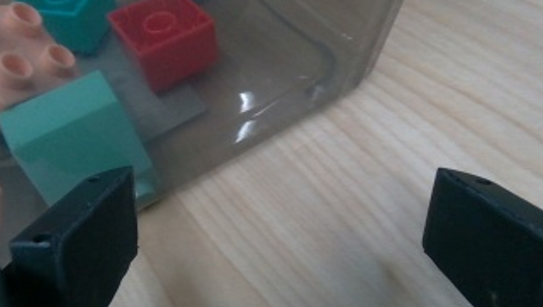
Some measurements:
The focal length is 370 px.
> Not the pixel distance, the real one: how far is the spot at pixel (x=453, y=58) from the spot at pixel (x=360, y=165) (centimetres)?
7.4cm
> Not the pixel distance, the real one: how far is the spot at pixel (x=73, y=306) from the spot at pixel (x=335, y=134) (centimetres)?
10.7cm
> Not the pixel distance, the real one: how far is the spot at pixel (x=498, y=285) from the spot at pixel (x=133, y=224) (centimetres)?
7.7cm
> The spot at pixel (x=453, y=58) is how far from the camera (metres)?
0.169m
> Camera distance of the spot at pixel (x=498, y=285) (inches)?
2.9in
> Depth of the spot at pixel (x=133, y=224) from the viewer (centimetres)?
8.4cm
